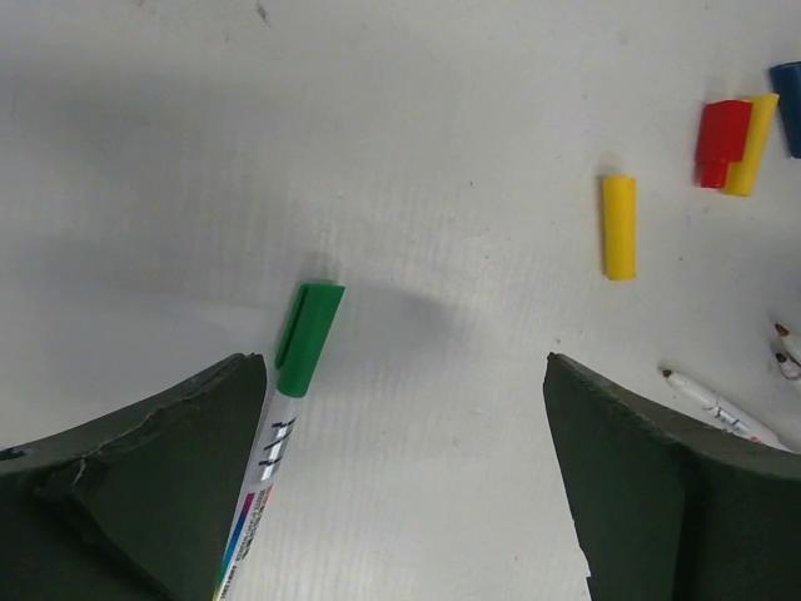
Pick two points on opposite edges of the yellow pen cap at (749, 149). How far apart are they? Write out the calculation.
Real span ~ 4.0 cm
Opposite edges: (736, 195), (765, 95)
Span in the image = sqrt((765 - 736)**2 + (195 - 95)**2) = 104 px
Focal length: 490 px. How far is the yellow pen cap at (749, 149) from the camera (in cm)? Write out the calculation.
Distance from the camera = focal length * real span / span in the image = 490 * 4.0 / 104 = 18.8 cm
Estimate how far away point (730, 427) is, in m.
0.232
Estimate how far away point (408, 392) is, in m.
0.191
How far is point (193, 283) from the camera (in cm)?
16.3
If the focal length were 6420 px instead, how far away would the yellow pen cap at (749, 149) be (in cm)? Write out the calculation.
Distance from the camera = focal length * real span / span in the image = 6420 * 4.0 / 104 = 246.9 cm
